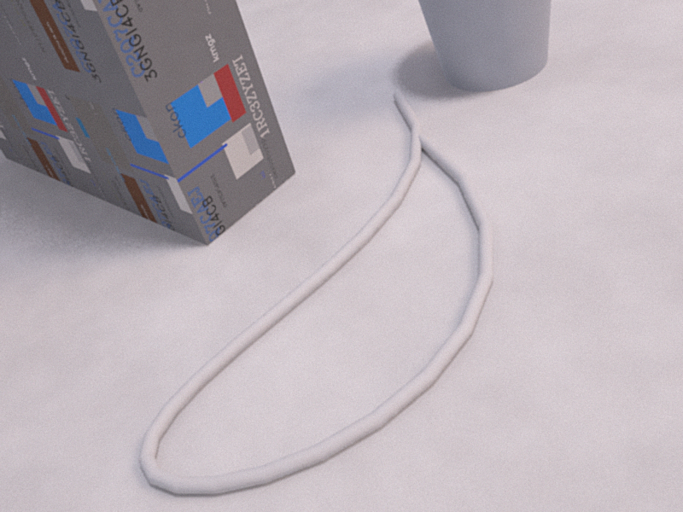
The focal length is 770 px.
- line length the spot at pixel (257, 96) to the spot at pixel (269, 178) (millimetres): 37
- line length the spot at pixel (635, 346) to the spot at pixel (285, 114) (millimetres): 227
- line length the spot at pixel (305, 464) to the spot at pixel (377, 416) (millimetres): 25
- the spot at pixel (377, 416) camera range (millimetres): 228
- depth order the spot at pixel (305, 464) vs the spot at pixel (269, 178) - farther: spot at pixel (269, 178)
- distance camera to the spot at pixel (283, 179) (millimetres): 346
